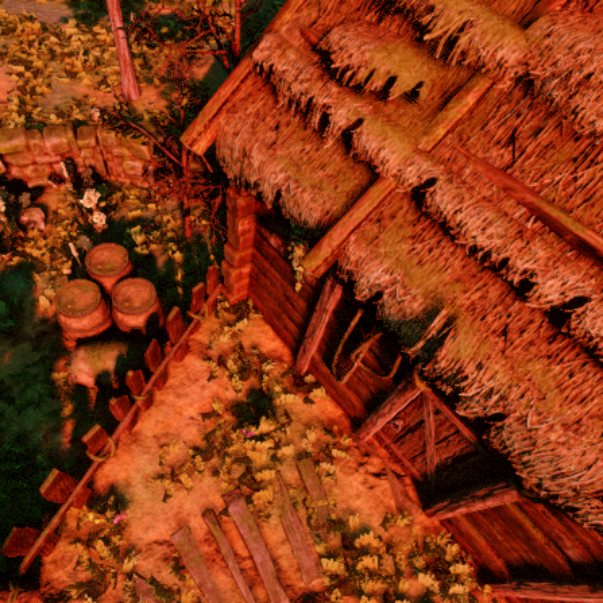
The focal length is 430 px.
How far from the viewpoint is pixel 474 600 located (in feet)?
18.8

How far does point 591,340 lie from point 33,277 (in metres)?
7.79

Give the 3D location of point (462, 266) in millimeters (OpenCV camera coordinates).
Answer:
(1333, -292, 3729)

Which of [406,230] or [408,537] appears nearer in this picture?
[406,230]

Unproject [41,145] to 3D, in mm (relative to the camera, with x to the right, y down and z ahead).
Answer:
(-4651, -2784, 7484)

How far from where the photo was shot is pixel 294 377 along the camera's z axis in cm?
708

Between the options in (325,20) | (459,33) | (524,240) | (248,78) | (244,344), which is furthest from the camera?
(244,344)

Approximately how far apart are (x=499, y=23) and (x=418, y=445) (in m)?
4.70

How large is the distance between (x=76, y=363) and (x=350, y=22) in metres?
5.30

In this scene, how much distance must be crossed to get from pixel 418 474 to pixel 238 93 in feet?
18.0

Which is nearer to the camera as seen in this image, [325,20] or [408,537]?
[325,20]

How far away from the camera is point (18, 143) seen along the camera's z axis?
23.9 feet

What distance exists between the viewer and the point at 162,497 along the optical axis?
579cm

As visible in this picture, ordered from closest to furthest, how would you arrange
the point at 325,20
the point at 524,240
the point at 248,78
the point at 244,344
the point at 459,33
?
the point at 524,240, the point at 459,33, the point at 325,20, the point at 248,78, the point at 244,344

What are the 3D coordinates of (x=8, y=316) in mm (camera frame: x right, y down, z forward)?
(-4678, 234, 6588)

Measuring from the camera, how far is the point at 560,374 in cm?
340

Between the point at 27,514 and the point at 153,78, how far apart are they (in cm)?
1005

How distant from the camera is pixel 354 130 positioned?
3976mm

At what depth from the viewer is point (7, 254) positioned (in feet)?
22.8

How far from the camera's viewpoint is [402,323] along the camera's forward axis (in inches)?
158

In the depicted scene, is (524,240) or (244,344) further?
(244,344)

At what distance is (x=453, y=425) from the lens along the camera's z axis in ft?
16.5

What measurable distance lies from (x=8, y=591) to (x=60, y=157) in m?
6.89
